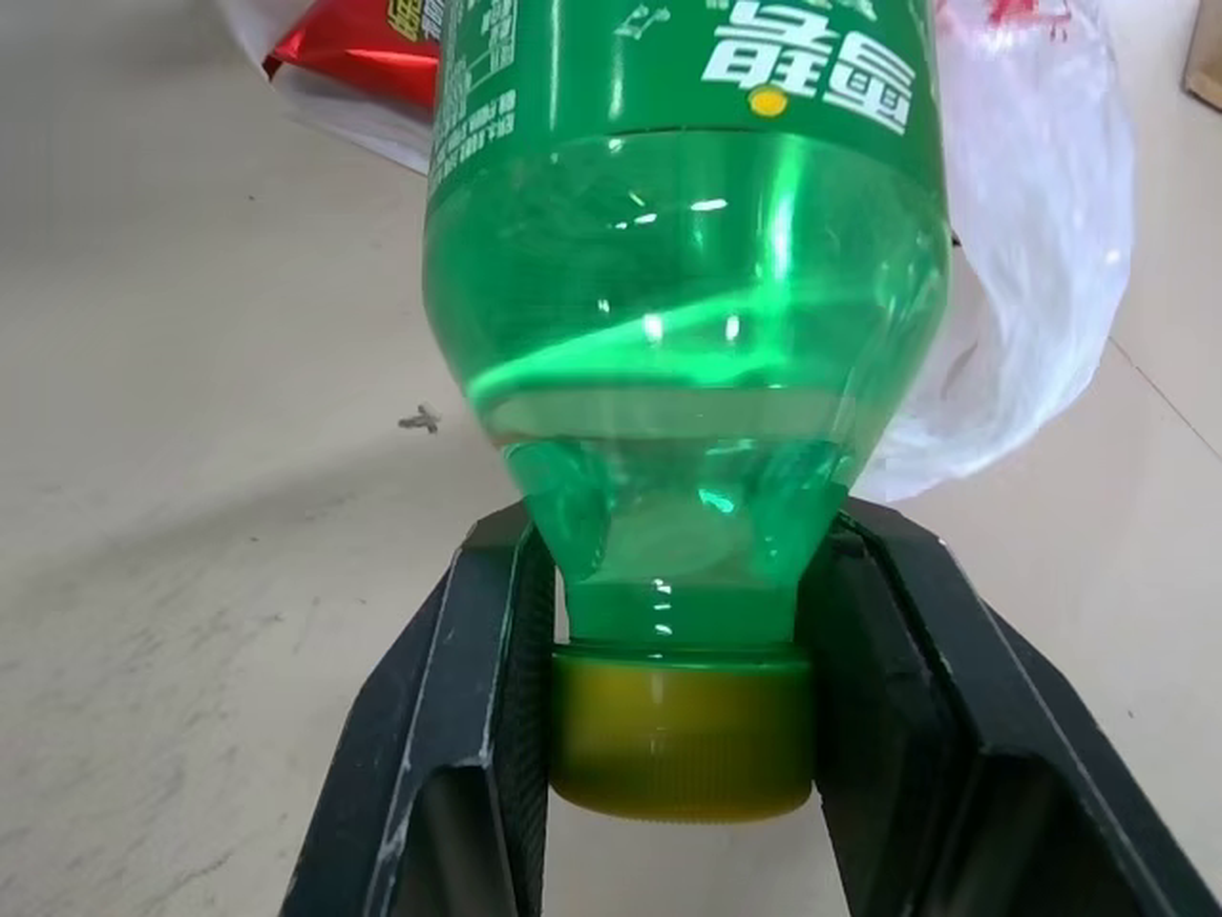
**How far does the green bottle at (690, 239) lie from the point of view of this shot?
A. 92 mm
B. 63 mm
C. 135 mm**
B

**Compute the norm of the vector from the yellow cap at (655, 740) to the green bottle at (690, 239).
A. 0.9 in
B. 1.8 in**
B

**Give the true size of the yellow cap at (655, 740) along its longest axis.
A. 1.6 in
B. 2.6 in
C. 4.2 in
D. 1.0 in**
D

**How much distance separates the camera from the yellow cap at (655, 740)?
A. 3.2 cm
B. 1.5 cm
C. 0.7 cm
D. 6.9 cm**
D

